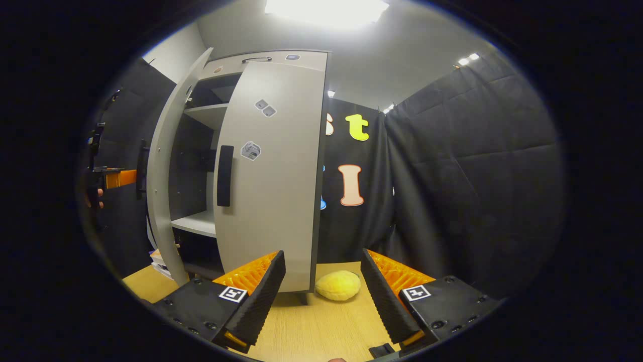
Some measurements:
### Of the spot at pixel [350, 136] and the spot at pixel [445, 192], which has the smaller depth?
The closer one is the spot at pixel [445, 192].

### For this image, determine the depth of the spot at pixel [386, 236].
Looks like 102.5cm.

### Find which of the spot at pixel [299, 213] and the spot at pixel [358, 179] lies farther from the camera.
The spot at pixel [358, 179] is the farther one.

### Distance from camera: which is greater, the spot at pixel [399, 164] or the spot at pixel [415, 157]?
Farther: the spot at pixel [399, 164]

